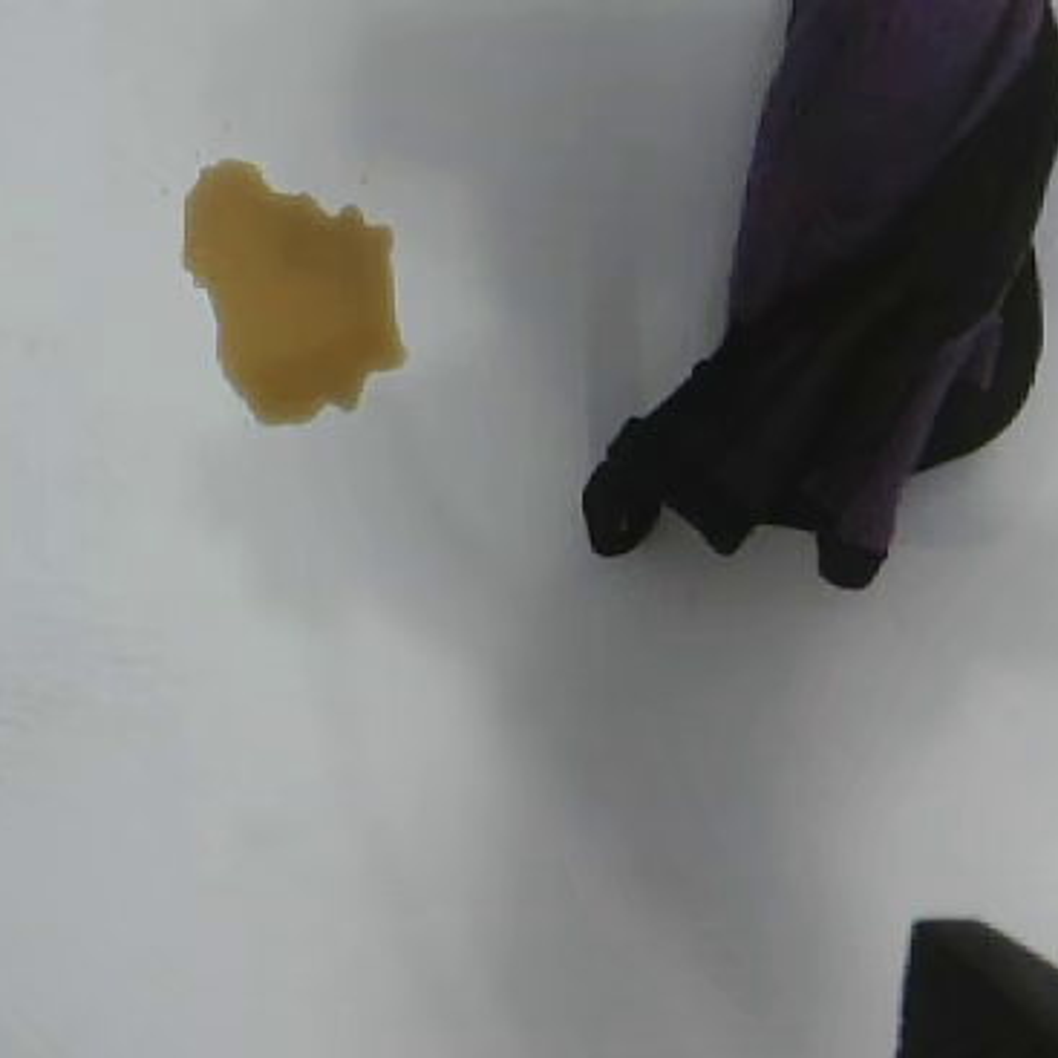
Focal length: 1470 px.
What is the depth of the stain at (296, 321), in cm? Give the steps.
True span ≈ 5.4 cm
Edge pixels: (283, 191), (306, 421)
Span in pixels = sqrt((306 - 283)^2 + (421 - 191)^2) = 231 px
Distance = focal length * true span / span in pixels = 1470 * 5.4 / 231 = 34.4 cm
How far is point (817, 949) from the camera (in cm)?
29.6
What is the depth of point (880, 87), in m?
0.24
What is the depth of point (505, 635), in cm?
32.9
